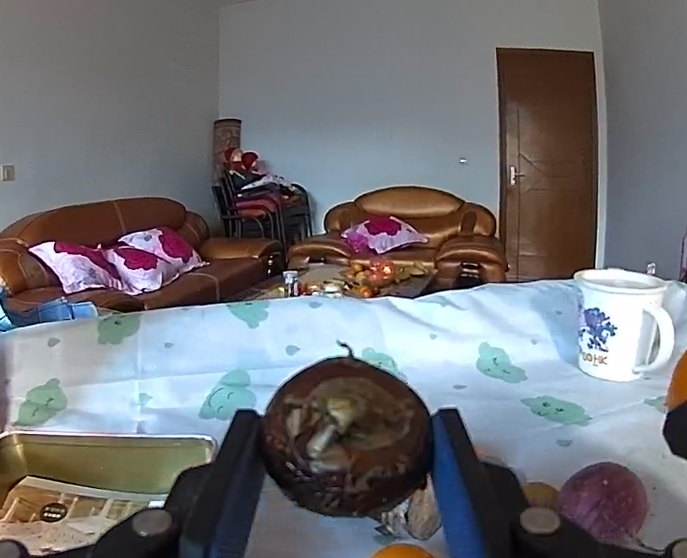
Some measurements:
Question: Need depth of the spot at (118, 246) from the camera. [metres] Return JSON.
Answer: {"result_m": 2.72}

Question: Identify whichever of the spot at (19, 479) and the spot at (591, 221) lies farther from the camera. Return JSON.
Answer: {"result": "spot at (591, 221)"}

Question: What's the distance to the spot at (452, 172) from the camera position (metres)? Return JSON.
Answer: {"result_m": 4.29}

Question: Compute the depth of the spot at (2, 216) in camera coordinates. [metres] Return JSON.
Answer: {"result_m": 2.43}

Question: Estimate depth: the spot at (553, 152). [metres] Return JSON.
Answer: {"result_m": 4.10}

